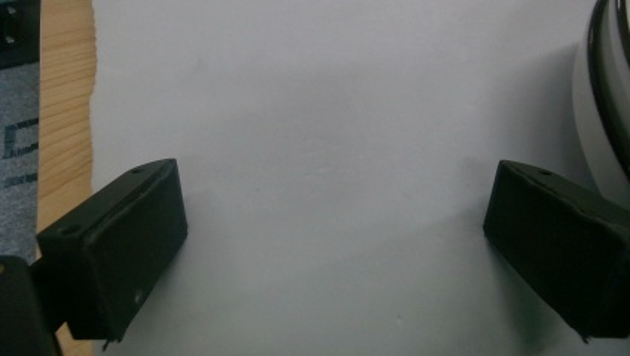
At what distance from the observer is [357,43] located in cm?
13.9

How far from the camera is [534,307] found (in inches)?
3.36

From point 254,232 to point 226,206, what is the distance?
0.54 inches

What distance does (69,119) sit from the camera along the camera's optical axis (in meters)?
0.141

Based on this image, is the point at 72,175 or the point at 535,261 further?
the point at 72,175

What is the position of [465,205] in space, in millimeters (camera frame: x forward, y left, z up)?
(108, -50, -9)

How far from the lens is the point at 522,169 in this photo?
83mm

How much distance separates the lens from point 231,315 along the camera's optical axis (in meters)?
0.086

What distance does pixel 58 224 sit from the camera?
2.38 inches

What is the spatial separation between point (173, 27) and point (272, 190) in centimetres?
9.2

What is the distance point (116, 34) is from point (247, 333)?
0.457 feet

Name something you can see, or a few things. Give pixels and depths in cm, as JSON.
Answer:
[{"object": "plate", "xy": [605, 95], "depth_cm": 7.2}]

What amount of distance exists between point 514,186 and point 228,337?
3.31 inches

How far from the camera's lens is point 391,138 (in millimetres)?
121

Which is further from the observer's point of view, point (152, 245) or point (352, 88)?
point (352, 88)

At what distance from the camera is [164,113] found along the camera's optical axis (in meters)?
0.126

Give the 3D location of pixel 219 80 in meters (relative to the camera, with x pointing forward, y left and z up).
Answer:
(0.132, 0.039, 0.040)
